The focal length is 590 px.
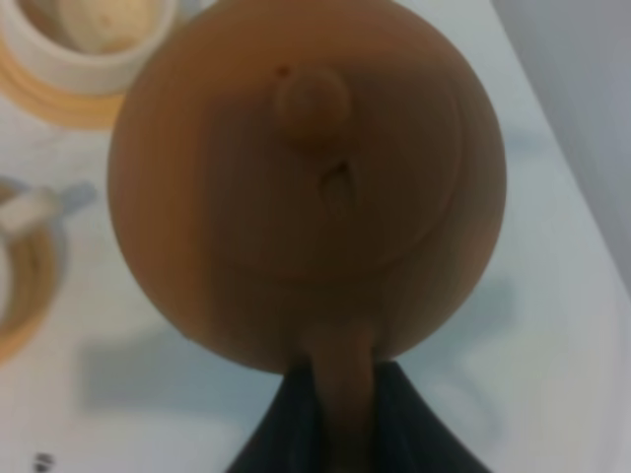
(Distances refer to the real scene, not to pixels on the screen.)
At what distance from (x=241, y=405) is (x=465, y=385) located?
0.393ft

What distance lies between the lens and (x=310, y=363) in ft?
0.360

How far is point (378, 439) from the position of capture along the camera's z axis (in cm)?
9.7

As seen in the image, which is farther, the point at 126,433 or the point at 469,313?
the point at 469,313

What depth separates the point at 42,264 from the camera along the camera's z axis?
210 mm

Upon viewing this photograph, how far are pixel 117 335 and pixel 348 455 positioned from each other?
0.147 metres

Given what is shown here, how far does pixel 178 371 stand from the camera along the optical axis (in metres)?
0.230

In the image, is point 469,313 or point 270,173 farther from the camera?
point 469,313

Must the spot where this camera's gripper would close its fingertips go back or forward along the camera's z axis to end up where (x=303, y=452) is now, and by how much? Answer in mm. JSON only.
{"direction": "back", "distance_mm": 36}

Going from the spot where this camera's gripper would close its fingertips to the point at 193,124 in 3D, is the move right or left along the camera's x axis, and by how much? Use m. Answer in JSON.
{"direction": "left", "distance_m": 0.031}

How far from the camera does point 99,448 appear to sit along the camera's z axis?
0.699ft

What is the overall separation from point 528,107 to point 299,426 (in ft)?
0.946

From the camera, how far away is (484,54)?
327mm

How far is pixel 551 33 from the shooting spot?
33.0 centimetres

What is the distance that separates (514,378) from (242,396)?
0.152 meters

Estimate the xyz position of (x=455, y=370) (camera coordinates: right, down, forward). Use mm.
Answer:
(71, 64, 295)

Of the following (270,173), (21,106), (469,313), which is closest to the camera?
(270,173)

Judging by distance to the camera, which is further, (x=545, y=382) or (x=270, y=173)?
(x=545, y=382)

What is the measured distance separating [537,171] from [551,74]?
0.063 meters

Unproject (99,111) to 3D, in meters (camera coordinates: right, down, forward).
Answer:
(-0.079, -0.048, 0.223)

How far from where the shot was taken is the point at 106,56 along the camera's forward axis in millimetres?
205

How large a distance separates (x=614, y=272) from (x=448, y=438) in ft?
0.940

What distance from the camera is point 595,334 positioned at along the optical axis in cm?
33.1

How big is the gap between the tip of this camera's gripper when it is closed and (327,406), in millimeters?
21

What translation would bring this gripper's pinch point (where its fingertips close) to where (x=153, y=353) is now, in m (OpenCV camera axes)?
(-0.065, 0.012, 0.106)

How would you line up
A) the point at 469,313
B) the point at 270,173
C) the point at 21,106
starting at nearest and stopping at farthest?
the point at 270,173
the point at 21,106
the point at 469,313

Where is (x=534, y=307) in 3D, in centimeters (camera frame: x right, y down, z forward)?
(11.9, 3.6, 31.9)
